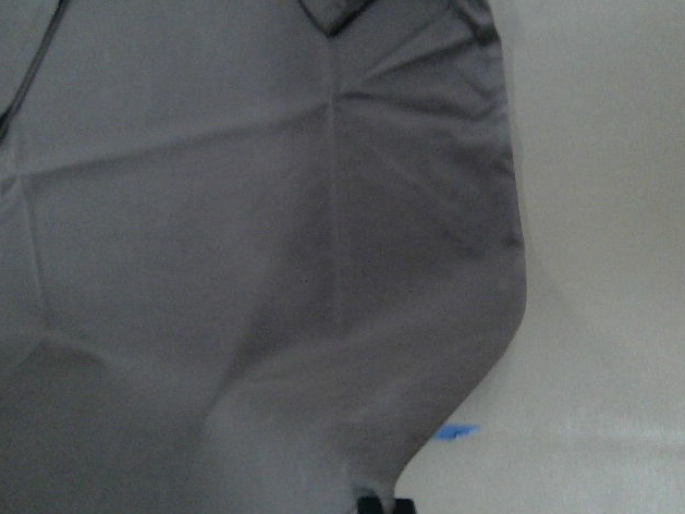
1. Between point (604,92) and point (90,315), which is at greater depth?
Point (90,315).
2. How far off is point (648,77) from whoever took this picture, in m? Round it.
0.27 m.
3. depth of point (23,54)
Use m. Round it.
0.40 m.
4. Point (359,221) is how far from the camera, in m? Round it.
0.33 m.
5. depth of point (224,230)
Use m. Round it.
0.36 m.
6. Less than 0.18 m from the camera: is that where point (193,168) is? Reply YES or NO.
NO.
